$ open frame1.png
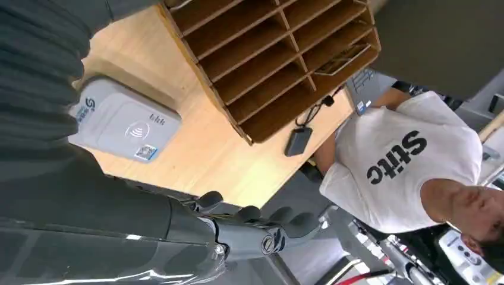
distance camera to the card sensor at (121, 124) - 308 millimeters
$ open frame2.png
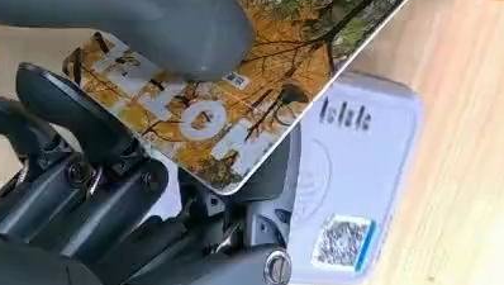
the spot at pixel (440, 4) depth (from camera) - 239 millimeters
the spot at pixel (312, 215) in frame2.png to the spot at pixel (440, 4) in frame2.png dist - 110 millimeters
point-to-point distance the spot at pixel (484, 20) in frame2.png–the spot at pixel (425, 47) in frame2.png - 33 millimeters
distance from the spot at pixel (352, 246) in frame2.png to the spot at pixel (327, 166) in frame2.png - 39 millimeters
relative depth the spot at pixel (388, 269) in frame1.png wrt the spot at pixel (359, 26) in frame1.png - 2697 millimeters
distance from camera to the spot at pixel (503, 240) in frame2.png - 295 millimeters
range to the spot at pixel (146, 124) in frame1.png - 327 millimeters
